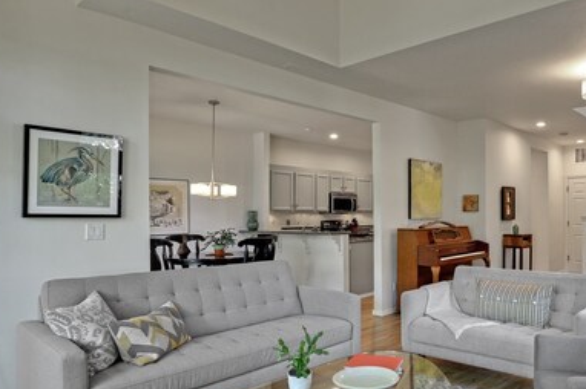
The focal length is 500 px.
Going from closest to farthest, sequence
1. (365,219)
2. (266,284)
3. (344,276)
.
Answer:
(266,284) < (344,276) < (365,219)

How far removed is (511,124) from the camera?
714 centimetres

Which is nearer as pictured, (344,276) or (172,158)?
(344,276)

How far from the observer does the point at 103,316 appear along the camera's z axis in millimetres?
2908

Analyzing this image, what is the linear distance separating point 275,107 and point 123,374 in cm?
451

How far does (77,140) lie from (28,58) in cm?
56

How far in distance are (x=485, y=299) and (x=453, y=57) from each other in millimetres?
2166

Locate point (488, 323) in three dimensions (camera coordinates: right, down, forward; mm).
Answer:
(1393, 925, 3326)

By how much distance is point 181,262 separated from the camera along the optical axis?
5892mm

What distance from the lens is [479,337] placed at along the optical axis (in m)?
3.18

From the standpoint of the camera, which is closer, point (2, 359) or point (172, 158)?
point (2, 359)

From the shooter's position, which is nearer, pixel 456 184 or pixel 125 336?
pixel 125 336

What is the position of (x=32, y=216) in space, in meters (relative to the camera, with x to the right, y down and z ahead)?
(-1.62, 0.15, 3.44)

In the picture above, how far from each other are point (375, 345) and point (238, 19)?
120 inches

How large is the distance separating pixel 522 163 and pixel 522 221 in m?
0.95

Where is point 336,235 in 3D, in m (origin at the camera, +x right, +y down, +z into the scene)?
(0.60, 0.54, 6.54)

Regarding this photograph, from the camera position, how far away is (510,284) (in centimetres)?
349

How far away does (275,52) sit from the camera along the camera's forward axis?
14.3 ft

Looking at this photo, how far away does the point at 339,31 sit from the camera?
15.4 feet

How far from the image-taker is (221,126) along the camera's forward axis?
806 cm

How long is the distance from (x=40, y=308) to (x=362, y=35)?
328cm

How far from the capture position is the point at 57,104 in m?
3.57

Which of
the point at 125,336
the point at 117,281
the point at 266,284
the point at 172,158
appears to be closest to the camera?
the point at 125,336
